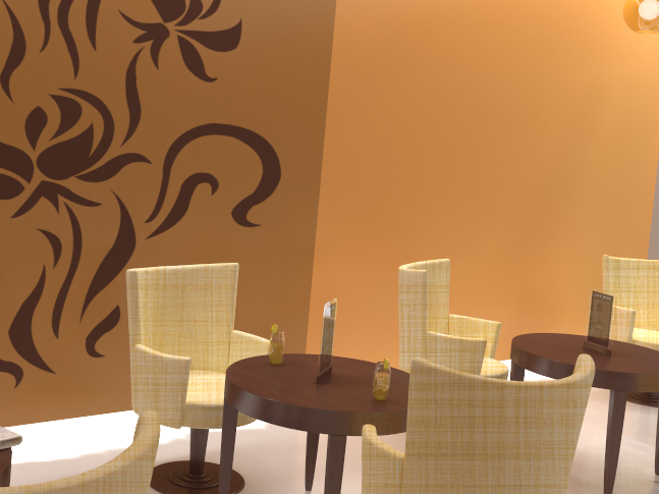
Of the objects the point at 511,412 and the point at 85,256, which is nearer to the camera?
the point at 511,412

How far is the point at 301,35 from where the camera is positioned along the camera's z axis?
5.44 metres

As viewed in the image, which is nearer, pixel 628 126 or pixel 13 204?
pixel 13 204

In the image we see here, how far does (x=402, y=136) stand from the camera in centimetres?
615

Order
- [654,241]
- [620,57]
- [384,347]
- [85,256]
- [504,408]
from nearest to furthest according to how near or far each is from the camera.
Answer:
[504,408], [85,256], [384,347], [620,57], [654,241]

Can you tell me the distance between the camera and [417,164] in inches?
247

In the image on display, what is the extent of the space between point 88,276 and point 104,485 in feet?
10.0

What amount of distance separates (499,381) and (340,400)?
87 centimetres

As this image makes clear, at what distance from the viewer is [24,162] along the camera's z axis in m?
4.39

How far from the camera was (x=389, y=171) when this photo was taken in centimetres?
611

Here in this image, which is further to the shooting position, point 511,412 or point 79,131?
point 79,131

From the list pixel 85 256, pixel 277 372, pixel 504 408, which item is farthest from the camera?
pixel 85 256

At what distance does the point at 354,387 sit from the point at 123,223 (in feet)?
5.70

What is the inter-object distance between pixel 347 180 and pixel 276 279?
0.82m

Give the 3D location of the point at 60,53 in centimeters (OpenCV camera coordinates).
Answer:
(-136, -98, 443)

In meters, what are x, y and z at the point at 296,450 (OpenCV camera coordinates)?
(-0.18, 1.10, 4.98)

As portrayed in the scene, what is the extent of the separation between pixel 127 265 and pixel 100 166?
0.57 meters

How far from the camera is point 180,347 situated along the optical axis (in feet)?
15.1

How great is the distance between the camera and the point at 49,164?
176 inches

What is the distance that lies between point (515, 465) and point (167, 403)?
1703mm

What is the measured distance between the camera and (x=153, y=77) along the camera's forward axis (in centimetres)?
480

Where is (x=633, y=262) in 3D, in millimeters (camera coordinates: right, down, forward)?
(2320, 110, 7155)

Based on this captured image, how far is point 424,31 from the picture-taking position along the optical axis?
614cm
